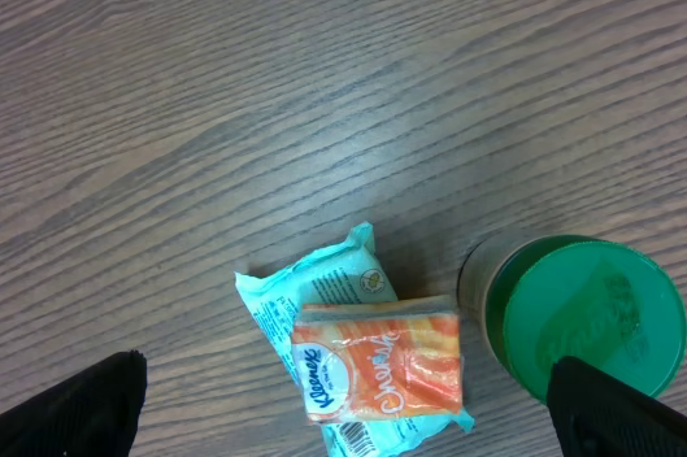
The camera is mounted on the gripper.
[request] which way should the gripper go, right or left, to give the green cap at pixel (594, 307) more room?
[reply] left
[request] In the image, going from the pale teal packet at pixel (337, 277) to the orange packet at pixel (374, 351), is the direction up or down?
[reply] down
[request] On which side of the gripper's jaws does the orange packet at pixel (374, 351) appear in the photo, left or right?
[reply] right
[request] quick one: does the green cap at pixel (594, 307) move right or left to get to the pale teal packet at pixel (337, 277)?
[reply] left
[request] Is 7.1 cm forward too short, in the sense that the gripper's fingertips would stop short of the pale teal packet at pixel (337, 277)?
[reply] yes
